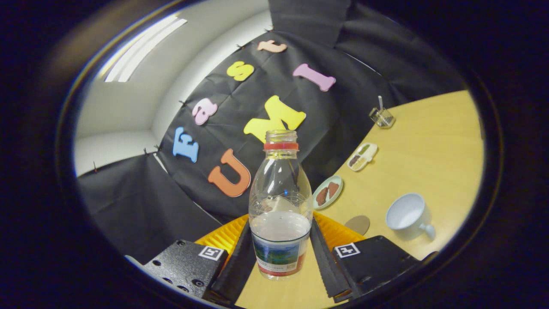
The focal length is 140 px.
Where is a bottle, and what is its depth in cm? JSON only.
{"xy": [281, 198], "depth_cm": 10.0}
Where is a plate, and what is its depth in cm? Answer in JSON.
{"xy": [334, 178], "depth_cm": 61.2}
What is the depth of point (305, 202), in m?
0.104
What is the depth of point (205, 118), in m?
0.969
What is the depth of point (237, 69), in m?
0.900
